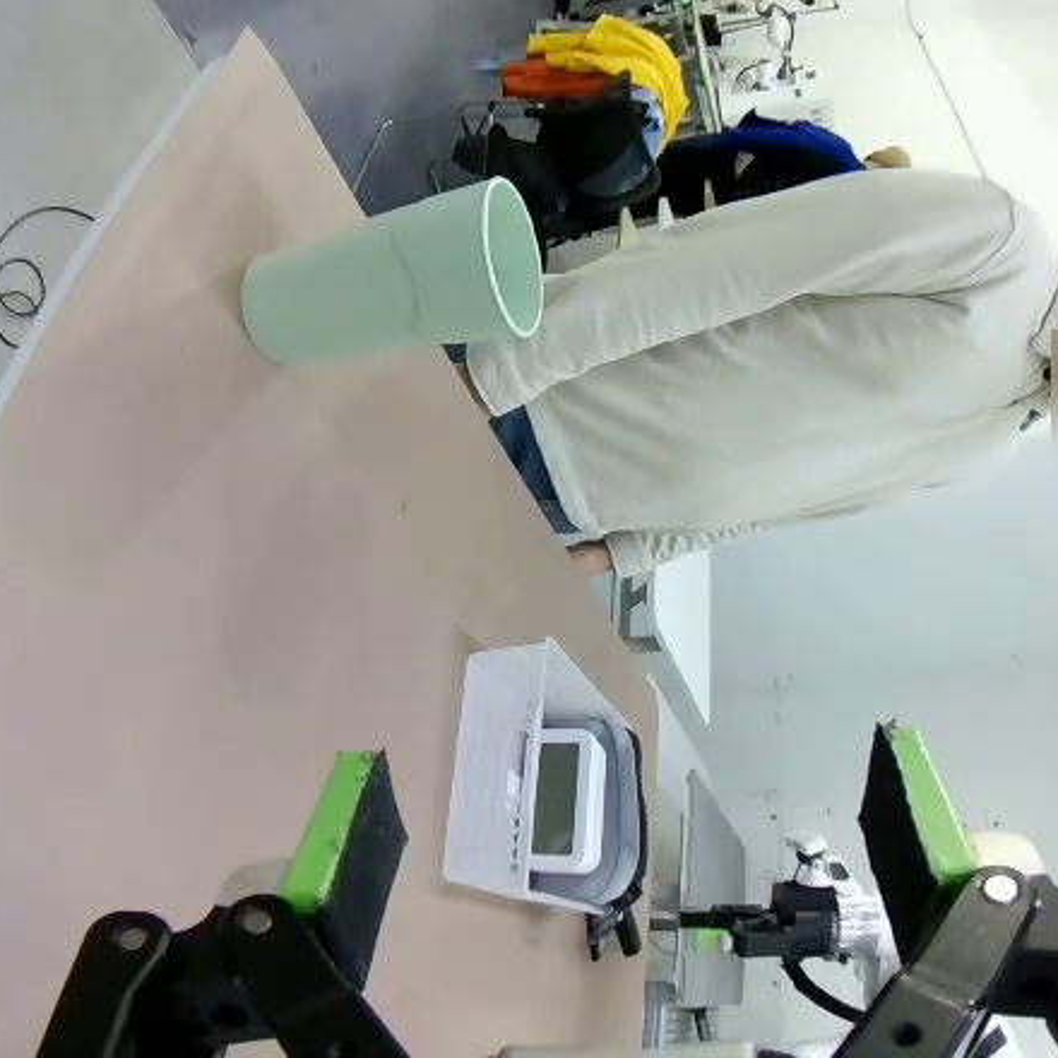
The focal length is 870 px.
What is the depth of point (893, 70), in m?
4.313
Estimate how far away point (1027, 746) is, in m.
3.291
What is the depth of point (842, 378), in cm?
84.0
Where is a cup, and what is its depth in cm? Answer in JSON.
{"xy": [400, 270], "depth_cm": 43.4}
